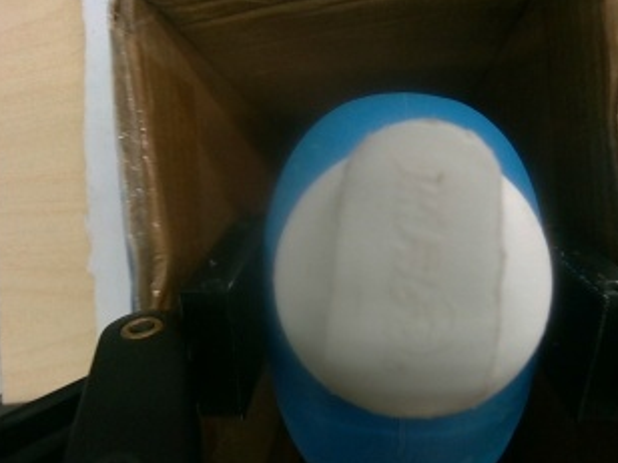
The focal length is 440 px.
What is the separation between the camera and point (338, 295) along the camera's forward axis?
67 mm

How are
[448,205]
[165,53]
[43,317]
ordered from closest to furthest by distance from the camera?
[448,205], [165,53], [43,317]

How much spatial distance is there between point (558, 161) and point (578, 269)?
45mm

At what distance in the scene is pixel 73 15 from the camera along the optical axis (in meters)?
0.293

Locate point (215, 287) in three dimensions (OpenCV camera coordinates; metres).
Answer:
(-0.015, 0.009, 0.075)

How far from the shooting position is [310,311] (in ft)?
0.227

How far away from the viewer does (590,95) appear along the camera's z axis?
0.087m

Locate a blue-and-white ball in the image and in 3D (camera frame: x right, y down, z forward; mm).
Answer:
[410, 279], at (15, 7, 65)

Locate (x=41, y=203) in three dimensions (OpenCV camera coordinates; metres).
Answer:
(-0.170, -0.018, 0.292)

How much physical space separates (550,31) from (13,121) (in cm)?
32.1

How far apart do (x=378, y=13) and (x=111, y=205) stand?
0.722ft

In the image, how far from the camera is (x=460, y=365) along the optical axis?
0.213 feet

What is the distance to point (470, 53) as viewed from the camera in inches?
4.93

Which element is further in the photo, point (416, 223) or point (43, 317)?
point (43, 317)

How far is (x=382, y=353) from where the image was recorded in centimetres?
6.6

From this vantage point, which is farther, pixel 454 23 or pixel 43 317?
pixel 43 317

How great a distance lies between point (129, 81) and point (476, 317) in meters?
0.084

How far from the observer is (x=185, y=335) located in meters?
0.076
